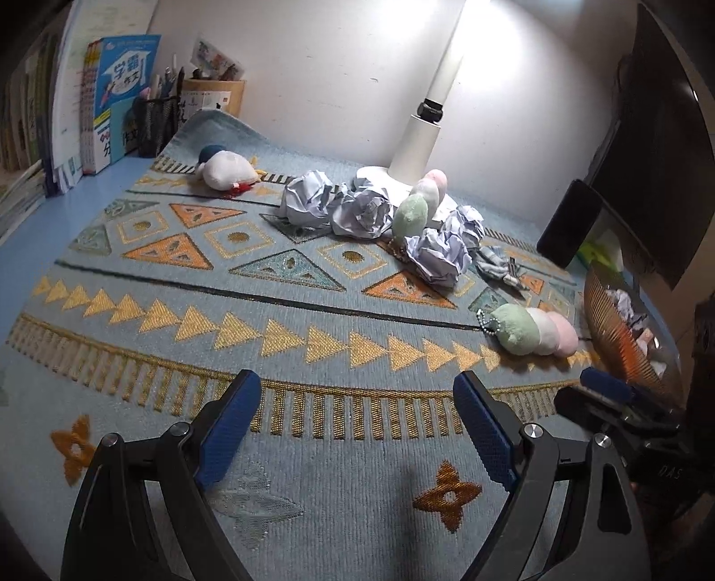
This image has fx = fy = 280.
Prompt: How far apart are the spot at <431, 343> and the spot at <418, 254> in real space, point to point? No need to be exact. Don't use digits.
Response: eight centimetres

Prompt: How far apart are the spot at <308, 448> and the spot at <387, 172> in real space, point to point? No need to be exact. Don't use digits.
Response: thirty-six centimetres

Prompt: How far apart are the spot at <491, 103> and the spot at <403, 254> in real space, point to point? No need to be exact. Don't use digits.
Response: thirty-three centimetres

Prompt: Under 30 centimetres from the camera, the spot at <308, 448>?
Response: yes

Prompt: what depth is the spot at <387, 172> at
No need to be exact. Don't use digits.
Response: thirty-seven centimetres

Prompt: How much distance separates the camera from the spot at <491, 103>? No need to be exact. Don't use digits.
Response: thirty-two centimetres

